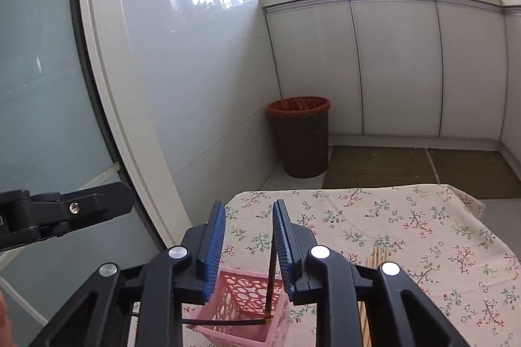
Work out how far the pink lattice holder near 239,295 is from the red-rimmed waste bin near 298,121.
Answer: 70.2 centimetres.
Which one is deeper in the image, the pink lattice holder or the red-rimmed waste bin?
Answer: The red-rimmed waste bin.
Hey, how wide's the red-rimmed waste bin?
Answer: 22.8 centimetres.
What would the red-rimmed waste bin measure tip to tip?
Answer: 37.0 centimetres.
